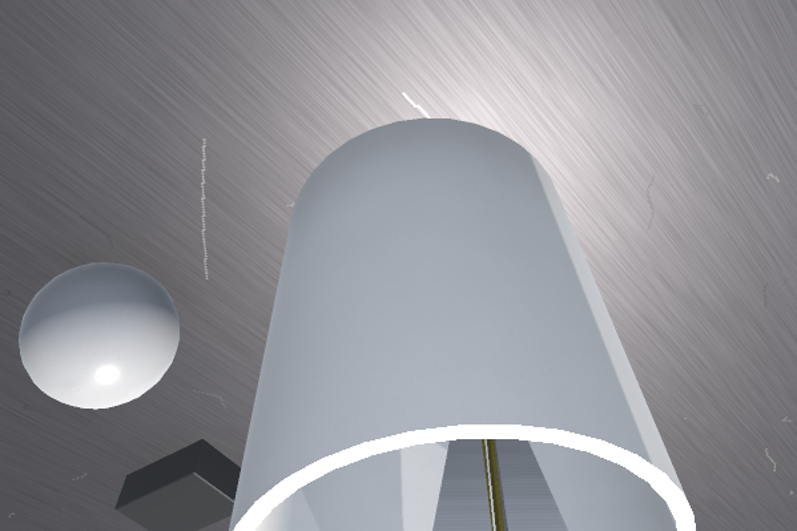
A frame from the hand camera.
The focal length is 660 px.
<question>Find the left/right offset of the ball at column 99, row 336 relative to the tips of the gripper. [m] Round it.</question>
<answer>0.09 meters left.</answer>
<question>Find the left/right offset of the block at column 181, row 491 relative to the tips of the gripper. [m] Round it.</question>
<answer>0.10 meters left.</answer>
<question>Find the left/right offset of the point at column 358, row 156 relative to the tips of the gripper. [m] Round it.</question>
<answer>0.03 meters left.</answer>
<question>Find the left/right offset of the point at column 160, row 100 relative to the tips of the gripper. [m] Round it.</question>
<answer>0.08 meters left.</answer>
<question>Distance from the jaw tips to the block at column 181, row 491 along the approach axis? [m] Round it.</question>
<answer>0.06 meters.</answer>
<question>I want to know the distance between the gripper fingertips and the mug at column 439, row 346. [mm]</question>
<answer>29 millimeters.</answer>
